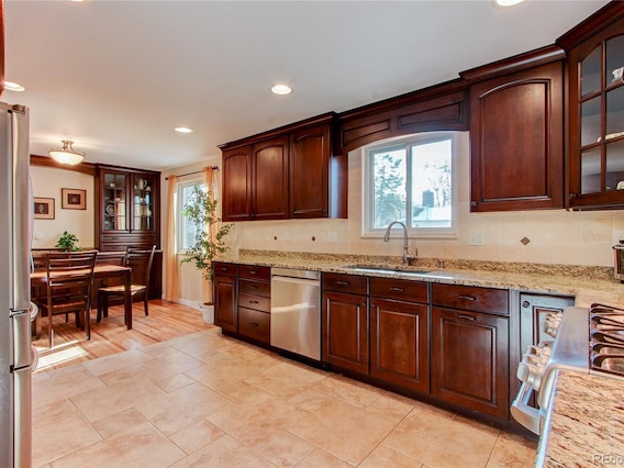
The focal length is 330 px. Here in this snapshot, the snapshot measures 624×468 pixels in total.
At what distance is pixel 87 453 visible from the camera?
1.80m

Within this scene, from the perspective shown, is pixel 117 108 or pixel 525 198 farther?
pixel 117 108

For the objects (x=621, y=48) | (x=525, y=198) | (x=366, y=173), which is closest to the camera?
(x=621, y=48)

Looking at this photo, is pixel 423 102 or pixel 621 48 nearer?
pixel 621 48

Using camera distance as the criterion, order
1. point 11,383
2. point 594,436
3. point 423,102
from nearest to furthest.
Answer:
point 594,436
point 11,383
point 423,102

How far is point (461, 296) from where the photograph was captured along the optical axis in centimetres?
210

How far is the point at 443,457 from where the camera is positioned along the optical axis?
1.76 metres

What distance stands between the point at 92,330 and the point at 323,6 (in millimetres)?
4312

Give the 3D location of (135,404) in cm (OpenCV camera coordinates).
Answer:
(-122, 118, 231)

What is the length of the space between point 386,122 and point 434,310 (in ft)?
5.25

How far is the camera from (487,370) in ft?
6.64

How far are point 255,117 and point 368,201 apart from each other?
1.37 m

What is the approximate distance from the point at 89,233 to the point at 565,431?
6.47m

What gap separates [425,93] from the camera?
2590 millimetres

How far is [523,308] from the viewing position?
1897 millimetres

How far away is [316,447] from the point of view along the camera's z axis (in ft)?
6.07

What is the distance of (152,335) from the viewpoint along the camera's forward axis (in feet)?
12.7

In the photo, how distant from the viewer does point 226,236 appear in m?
4.80

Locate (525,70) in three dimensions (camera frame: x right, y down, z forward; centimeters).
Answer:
(136, -104, 212)

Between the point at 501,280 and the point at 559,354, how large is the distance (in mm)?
1328

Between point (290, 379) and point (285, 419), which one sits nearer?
point (285, 419)

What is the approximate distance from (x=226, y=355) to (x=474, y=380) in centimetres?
218

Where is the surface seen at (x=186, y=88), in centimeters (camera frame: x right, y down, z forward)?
(-97, -113, 259)
